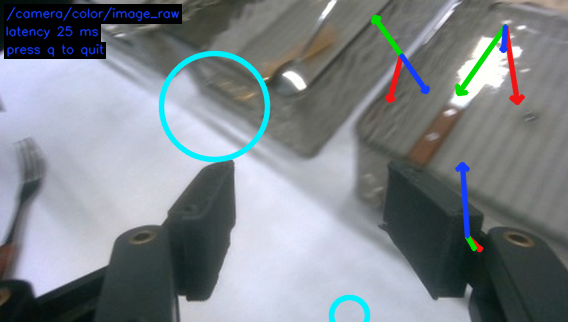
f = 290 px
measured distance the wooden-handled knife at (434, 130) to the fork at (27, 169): 0.382 metres.
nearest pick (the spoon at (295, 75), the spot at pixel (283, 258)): The spot at pixel (283, 258).
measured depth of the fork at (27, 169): 0.289 metres.
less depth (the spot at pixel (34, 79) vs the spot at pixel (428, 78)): The spot at pixel (428, 78).
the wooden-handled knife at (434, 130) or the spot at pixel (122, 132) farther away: The spot at pixel (122, 132).
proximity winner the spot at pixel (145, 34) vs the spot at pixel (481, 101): The spot at pixel (481, 101).
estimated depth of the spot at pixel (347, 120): 0.249 metres.
